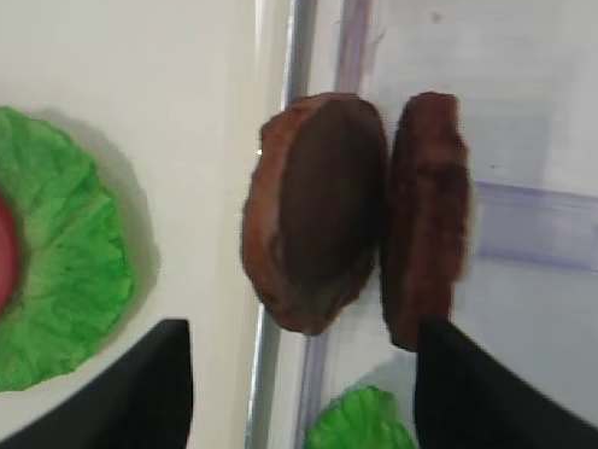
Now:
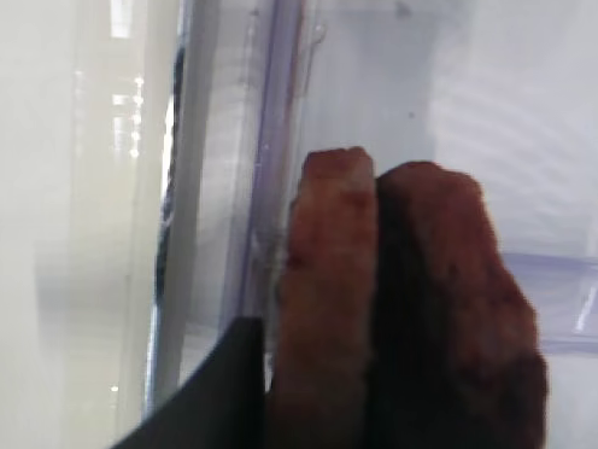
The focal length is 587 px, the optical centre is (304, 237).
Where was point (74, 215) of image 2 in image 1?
[225, 148]
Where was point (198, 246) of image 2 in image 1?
hidden
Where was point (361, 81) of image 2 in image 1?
[408, 63]
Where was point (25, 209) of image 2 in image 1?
[199, 143]
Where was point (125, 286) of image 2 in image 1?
hidden
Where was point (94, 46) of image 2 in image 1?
[244, 45]
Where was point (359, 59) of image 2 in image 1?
[407, 49]
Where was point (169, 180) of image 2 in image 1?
hidden
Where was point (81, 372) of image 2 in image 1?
[223, 251]
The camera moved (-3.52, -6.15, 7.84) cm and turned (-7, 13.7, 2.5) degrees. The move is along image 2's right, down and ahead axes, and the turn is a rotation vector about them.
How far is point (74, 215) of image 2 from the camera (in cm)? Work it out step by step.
Match in image 1: (225, 148)
Lens distortion: small
With the camera's turn undone = (225, 148) rotated by (7, -13.7, -2.5) degrees = (64, 71)
Shift in y = 71 − 215 = -144 px
Pixels from centre = 71 − 237 = -166 px
Depth = (focal length × move down − pixels from centre × move ahead) ÷ shift = (587 × (-6.15) − (-166) × 7.84) ÷ (-144) = (-3610.05 − (-1301.44)) ÷ (-144) = -2308.61 ÷ (-144) = 16.0 cm
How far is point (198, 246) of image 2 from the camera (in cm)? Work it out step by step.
Match in image 1: hidden, so can't triangulate
Estimated depth ≈ 16.9 cm
